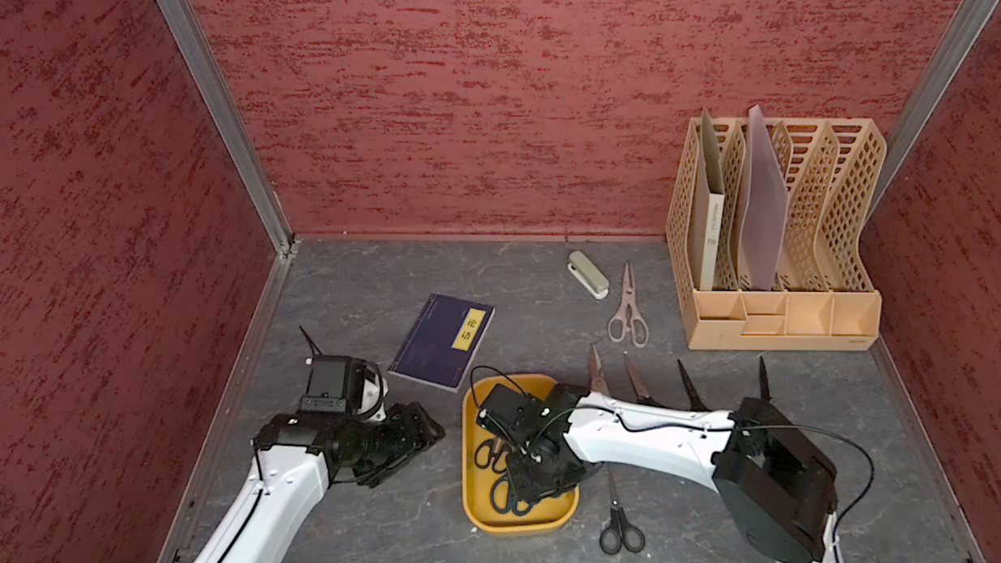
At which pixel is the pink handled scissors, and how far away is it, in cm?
(629, 323), 108.4 cm
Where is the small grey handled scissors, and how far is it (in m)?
(621, 533), 0.853 m
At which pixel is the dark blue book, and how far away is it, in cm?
(438, 350), 104.6 cm
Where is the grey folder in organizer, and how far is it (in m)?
(762, 223), 1.047 m
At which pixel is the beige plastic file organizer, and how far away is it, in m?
(764, 225), 1.048 m
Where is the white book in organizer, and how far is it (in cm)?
(712, 199), 88.0 cm
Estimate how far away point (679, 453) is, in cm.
54.3
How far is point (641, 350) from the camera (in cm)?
106.0
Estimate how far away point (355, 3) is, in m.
0.890
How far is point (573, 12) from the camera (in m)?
0.898
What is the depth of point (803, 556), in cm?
50.3
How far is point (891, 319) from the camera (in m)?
1.117
